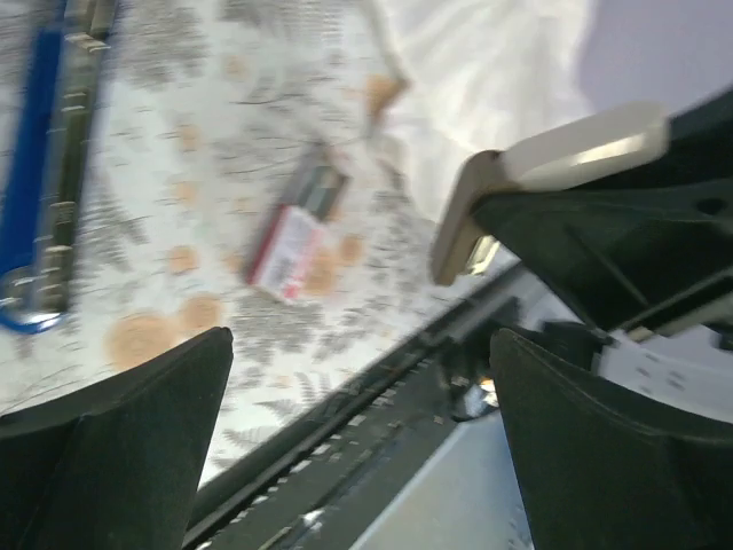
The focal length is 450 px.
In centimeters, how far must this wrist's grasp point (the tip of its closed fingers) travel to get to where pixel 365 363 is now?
28.3

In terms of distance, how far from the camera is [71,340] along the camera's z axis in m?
0.242

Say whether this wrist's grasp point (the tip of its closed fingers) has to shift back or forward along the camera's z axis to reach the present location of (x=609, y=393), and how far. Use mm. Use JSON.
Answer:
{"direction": "back", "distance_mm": 59}

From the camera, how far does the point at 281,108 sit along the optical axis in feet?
1.085

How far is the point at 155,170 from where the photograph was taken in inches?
10.52

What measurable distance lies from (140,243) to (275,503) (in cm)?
23.0

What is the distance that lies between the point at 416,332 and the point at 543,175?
0.326m

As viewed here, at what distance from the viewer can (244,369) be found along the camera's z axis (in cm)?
32.6

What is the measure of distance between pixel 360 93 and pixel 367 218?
0.109 m

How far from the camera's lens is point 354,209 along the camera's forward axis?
396mm

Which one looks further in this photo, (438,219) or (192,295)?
(438,219)

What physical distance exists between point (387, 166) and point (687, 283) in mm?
299

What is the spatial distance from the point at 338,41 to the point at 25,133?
242mm

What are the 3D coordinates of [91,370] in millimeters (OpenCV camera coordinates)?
(-158, 51, 250)

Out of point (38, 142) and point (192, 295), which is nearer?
point (38, 142)

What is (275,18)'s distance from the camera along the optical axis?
0.320 m

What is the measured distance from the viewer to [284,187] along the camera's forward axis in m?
0.339

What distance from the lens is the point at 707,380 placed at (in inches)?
16.92

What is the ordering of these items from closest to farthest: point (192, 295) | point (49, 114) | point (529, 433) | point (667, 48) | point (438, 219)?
point (529, 433)
point (49, 114)
point (192, 295)
point (438, 219)
point (667, 48)

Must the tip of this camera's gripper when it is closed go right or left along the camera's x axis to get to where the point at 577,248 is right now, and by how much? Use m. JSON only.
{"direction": "right", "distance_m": 0.087}

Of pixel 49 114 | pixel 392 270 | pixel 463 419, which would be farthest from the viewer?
pixel 463 419

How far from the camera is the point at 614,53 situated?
2.114ft

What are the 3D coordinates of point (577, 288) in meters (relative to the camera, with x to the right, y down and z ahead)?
(0.088, 0.003, 0.188)

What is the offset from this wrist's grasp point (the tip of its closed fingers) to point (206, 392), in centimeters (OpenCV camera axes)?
(-4.3, 1.3, -2.1)

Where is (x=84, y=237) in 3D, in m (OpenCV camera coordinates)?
(-0.157, -0.024, 0.242)

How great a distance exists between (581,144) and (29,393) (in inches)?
11.32
